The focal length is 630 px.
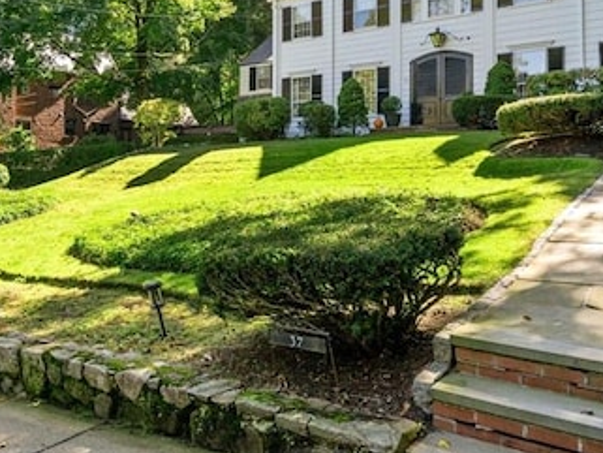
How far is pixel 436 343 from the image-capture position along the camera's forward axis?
13.5 ft

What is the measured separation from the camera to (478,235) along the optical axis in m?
7.12

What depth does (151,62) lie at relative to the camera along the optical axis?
23.7 meters

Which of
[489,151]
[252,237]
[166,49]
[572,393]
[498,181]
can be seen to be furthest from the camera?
[166,49]

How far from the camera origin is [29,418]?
429 centimetres

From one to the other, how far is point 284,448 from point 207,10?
23.0m

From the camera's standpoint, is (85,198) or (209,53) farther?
(209,53)

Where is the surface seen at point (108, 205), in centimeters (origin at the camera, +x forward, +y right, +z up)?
(1201, -383, 41)

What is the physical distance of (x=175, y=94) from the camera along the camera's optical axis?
24711mm

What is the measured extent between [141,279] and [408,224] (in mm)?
3422

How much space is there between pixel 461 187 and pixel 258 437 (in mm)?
7213

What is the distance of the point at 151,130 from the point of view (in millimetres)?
21125

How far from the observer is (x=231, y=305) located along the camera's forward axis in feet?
14.2

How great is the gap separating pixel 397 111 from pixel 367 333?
56.5ft

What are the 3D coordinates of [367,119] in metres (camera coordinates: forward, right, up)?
(20.63, 2.07, 3.52)

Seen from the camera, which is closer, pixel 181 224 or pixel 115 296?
pixel 115 296

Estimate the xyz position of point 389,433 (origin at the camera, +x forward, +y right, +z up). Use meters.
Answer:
(3.42, 0.44, -1.06)

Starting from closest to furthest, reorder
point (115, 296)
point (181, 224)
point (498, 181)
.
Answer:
point (115, 296), point (181, 224), point (498, 181)

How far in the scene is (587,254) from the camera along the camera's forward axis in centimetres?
606

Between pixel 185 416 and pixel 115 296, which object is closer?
pixel 185 416

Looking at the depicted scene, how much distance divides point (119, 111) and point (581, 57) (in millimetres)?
22834

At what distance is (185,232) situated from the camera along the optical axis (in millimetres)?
8187

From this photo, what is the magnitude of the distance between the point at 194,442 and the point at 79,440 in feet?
2.46
